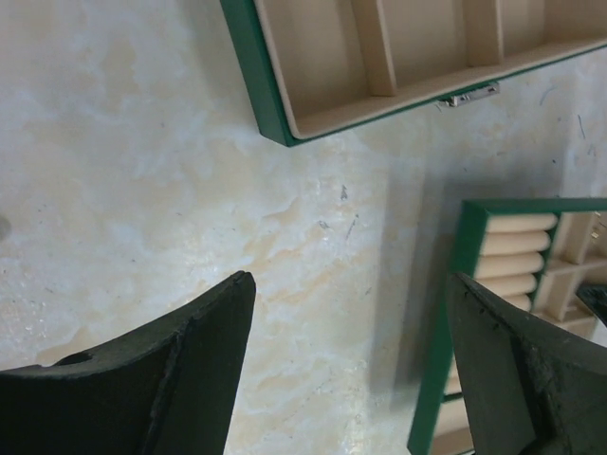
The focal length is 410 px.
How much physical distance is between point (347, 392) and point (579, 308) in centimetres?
20.4

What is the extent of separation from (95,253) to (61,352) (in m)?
0.06

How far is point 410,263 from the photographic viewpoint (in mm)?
314

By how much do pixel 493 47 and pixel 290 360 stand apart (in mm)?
256

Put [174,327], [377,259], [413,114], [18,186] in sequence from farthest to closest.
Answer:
[377,259] → [413,114] → [18,186] → [174,327]

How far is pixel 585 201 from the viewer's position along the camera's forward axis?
27.1 cm

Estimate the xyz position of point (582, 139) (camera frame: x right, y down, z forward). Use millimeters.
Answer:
(245, -77, 334)

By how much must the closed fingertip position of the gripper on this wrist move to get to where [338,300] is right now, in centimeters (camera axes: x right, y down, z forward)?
(1.0, 3.5, 15.6)

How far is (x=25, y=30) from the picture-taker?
0.20m

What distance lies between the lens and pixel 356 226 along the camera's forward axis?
29.0 cm

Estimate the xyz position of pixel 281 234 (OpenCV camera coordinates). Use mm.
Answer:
(-14, 5, 274)

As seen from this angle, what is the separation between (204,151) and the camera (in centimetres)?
24.4

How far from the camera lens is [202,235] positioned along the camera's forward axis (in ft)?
0.85

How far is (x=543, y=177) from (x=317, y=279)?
21.7cm

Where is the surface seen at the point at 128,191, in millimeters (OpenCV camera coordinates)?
(-96, -20, 239)

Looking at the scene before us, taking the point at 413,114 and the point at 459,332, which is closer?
the point at 459,332

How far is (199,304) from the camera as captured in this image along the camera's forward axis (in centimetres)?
11.2

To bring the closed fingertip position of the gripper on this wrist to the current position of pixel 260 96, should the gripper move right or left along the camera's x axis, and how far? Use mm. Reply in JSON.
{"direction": "left", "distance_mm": 38}

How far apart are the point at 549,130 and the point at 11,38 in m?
0.36

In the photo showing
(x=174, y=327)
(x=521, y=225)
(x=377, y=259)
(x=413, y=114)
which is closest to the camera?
(x=174, y=327)

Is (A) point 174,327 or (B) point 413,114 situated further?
(B) point 413,114

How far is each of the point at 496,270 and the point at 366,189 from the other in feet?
0.34

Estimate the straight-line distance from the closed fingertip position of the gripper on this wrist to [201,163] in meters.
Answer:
0.14

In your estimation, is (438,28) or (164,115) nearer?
(164,115)

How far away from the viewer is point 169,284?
10.31 inches

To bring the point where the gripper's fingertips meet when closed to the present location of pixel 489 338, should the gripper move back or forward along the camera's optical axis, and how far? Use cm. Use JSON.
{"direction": "back", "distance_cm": 5.0}

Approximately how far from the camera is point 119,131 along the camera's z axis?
22.8 centimetres
